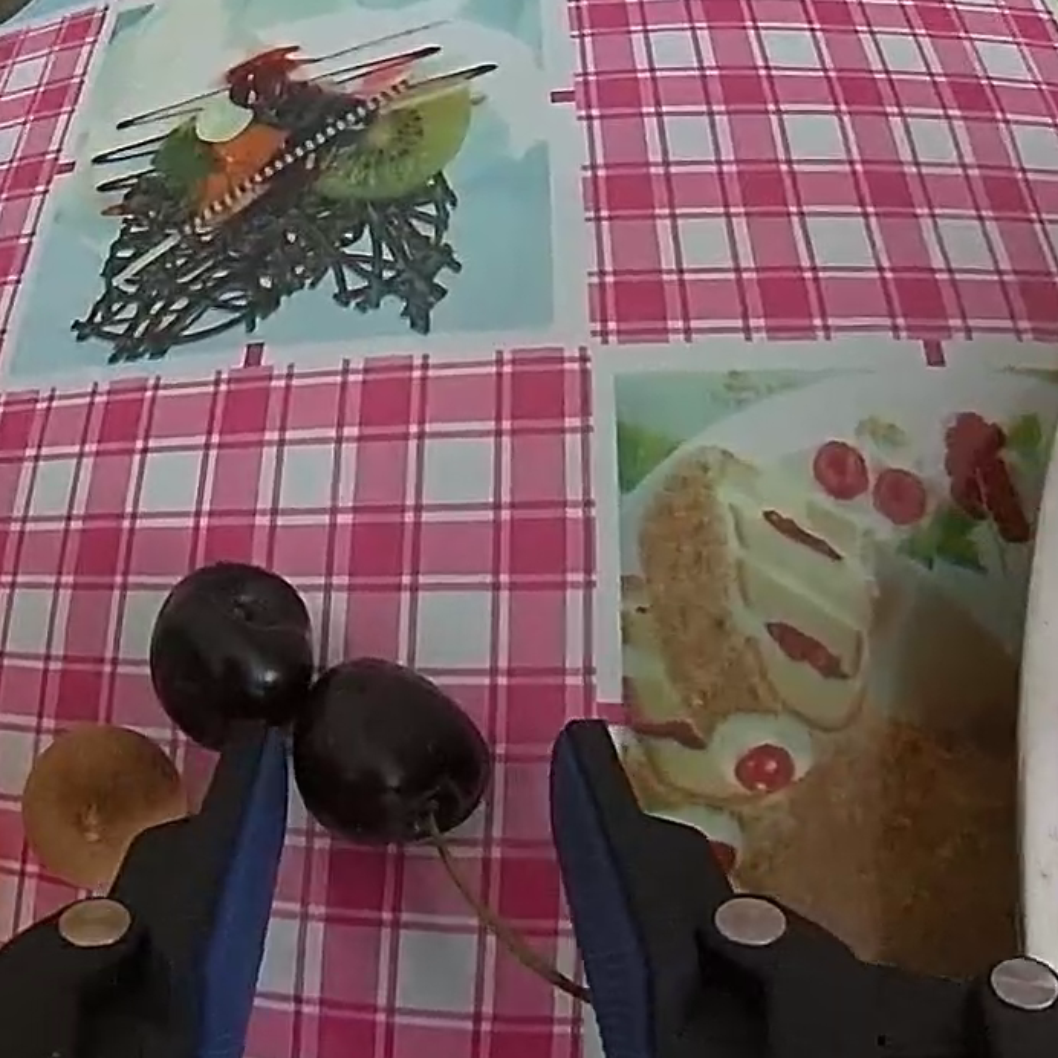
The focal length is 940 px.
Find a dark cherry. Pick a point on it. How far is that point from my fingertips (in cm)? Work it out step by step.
Where the fingertips would meet: at (414, 765), depth ≈ 12.9 cm
Dark cherry: at (230, 639), depth ≈ 12.9 cm
Forward = object depth − fingertip depth = 12.9 − 12.9 = 0.0 cm
Right of the fingertips ≈ -2.6 cm
Down from the fingertips ≈ -1.8 cm
Total distance = √(forward² + right² + down²) = √(0.0² + (-2.6)² + (-1.8)²) = 3.2 cm
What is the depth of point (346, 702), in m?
0.124
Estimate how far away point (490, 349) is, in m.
0.163
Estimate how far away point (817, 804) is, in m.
0.124
